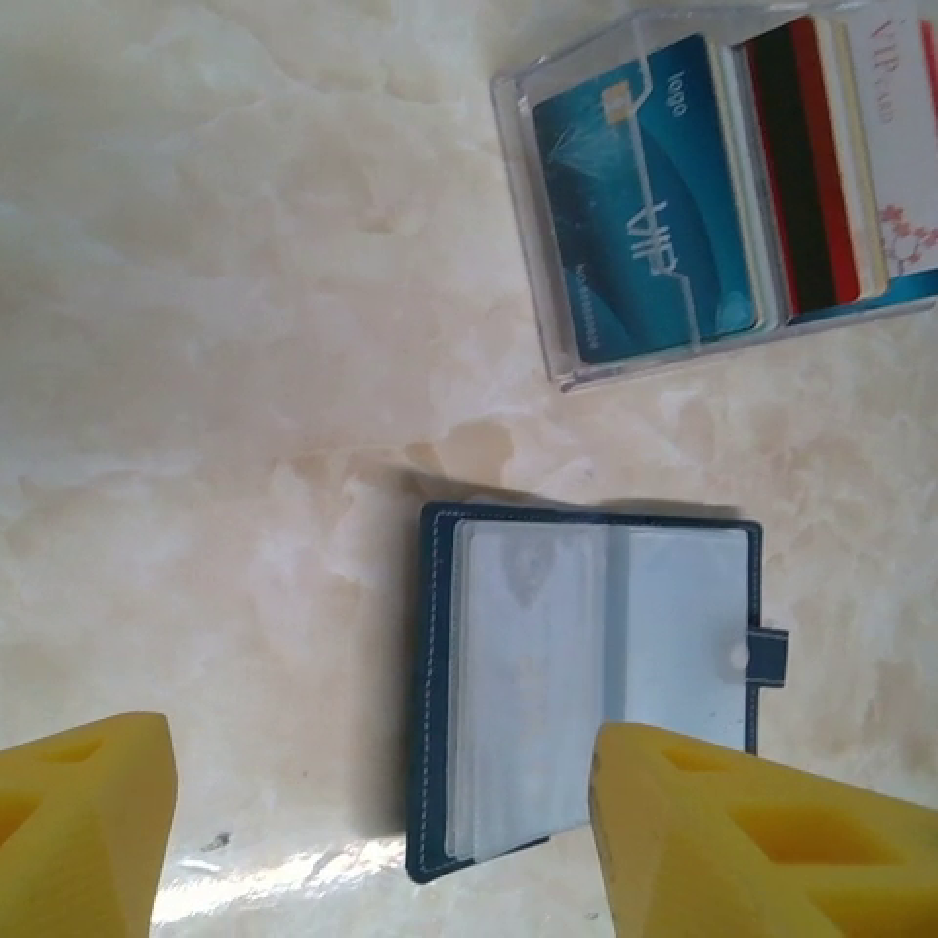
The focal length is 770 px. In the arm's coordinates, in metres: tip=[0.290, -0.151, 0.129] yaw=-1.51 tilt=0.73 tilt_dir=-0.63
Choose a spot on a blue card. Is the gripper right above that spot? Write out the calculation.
Blue card: pixel (632, 141)
Spot straight below the gripper: (155, 645)
Offset right in the picture ≈ 0.128 m
Offset up in the picture ≈ 0.147 m
Picture right, in the arm's axes = (cos(yaw), sin(yaw)) = (cos(-1.51), sin(-1.51)) = (0.061, -0.998)
Picture up, in the arm's axes = (-sin(yaw), cos(yaw)) = (0.998, 0.061)
Move = offset right × picture right + offset up × picture up = 0.128 × (0.061, -0.998) + 0.147 × (0.998, 0.061) = (0.155, -0.119) m
New position = tip + move = (0.290, -0.151) + (0.155, -0.119) = (0.445, -0.270) m
Length of the move = √(0.155² + (-0.119)²) = 0.195 m
Lined up (within 0.02 m)? 0.195 ≥ 0.02, so no
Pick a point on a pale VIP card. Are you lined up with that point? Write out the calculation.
Pale VIP card: pixel (905, 92)
Spot straight below the gripper: (155, 645)
Offset right in the picture ≈ 0.207 m
Offset up in the picture ≈ 0.167 m
Picture right, in the arm's axes = (cos(yaw), sin(yaw)) = (cos(-1.51), sin(-1.51)) = (0.061, -0.998)
Picture up, in the arm's axes = (-sin(yaw), cos(yaw)) = (0.998, 0.061)
Move = offset right × picture right + offset up × picture up = 0.207 × (0.061, -0.998) + 0.167 × (0.998, 0.061) = (0.179, -0.196) m
New position = tip + move = (0.290, -0.151) + (0.179, -0.196) = (0.469, -0.347) m
Length of the move = √(0.179² + (-0.196)²) = 0.265 m
Lined up (within 0.02 m)? 0.265 ≥ 0.02, so no
